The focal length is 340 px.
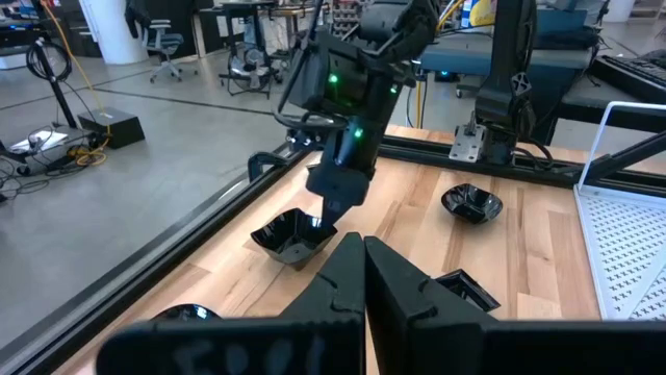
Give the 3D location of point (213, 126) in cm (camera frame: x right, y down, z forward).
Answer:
(-118.5, -62.1, 326.7)

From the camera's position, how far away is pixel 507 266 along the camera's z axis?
1.395 feet

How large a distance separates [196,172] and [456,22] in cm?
205.2

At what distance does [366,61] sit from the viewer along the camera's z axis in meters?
0.339

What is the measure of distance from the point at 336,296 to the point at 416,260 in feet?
1.286

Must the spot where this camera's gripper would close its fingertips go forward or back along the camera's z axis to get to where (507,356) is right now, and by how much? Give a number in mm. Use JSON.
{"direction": "back", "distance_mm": 73}

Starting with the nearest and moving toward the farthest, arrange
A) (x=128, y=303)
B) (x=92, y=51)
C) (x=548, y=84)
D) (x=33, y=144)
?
(x=128, y=303)
(x=548, y=84)
(x=33, y=144)
(x=92, y=51)

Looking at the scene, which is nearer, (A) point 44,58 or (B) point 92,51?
(A) point 44,58

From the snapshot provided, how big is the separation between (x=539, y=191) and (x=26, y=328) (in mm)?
1914

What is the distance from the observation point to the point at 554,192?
56.4cm

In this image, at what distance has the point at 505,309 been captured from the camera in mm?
368

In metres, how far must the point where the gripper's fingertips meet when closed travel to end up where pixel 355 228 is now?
0.391

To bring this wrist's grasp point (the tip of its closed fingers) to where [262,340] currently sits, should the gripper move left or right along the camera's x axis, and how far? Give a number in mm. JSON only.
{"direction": "left", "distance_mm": 18}

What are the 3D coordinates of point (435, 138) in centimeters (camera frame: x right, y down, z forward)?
(22.4, -11.8, 75.6)

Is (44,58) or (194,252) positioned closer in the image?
(194,252)

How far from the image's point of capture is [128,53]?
505.9 cm

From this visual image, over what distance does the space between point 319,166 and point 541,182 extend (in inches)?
17.50

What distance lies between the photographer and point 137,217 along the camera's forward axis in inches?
80.57

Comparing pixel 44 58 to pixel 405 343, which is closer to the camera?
pixel 405 343

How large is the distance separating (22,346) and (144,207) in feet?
3.129

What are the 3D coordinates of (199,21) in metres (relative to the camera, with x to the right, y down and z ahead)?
(-2.057, -2.547, 5.036)

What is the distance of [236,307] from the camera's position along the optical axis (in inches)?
15.01

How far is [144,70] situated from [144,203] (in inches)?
153.29

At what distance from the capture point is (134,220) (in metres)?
2.026

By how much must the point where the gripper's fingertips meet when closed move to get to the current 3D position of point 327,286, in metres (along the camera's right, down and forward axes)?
(-0.012, 0.001, -0.039)

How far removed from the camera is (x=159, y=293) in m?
0.401

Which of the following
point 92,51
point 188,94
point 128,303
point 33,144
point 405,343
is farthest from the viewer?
point 92,51
